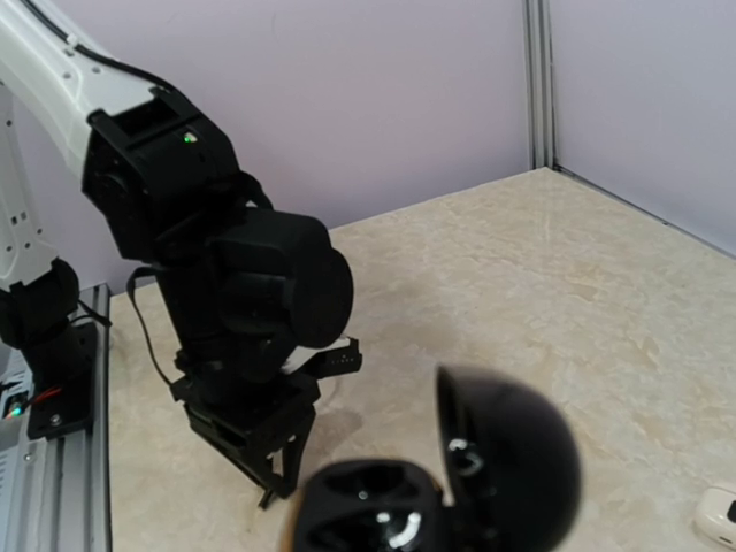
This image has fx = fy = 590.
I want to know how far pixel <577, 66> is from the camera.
33.1in
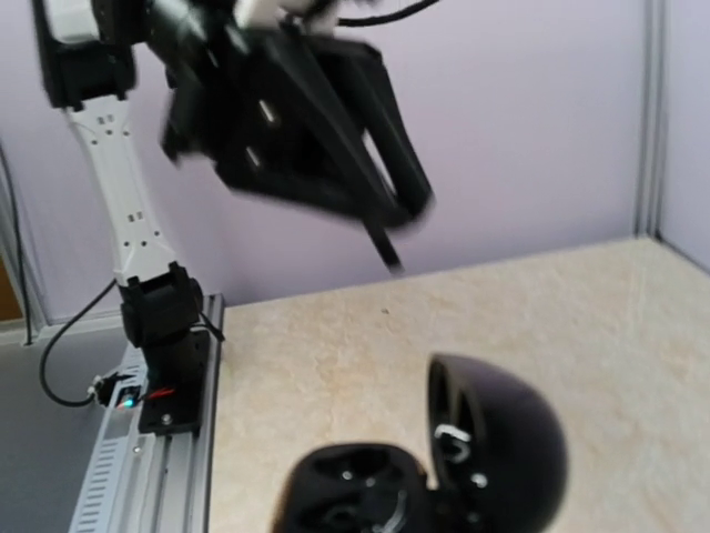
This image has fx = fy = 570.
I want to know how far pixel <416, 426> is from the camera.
21.9in
